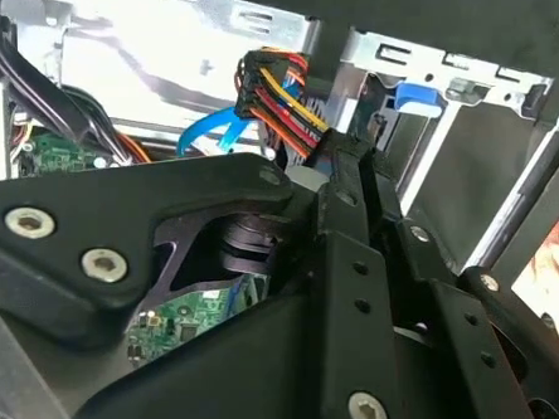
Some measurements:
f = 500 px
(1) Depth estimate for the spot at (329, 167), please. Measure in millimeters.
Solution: Roughly 140 millimeters.
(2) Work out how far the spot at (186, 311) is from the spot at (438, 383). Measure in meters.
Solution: Roughly 0.383 meters.
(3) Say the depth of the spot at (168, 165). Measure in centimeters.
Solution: Roughly 9.9 centimeters.
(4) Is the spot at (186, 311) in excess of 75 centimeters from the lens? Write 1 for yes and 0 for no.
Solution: 0
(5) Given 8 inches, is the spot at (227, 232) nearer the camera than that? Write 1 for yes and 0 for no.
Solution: 1
